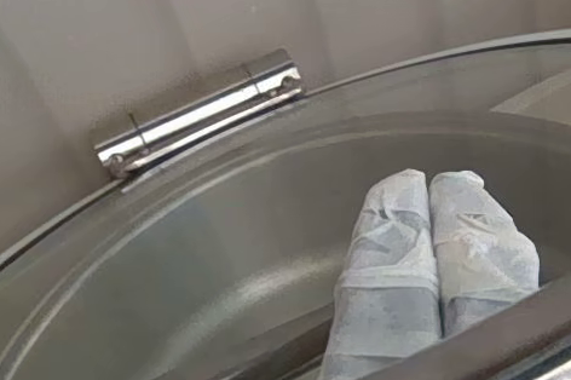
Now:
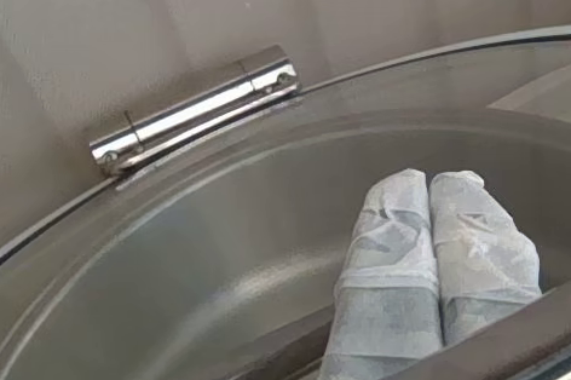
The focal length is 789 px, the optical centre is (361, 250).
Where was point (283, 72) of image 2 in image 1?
[288, 75]
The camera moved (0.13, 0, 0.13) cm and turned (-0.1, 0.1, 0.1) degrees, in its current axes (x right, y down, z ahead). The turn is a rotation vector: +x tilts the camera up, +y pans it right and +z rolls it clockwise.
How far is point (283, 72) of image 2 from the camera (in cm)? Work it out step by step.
In image 1: (288, 75)
Lens distortion: small
Without the rotation = (288, 75) rotated by (0.1, -0.1, -0.1) degrees = (286, 74)
Shift in x = 286 − 283 = 3 px, too small to triangulate
Depth ≈ 41.6 cm
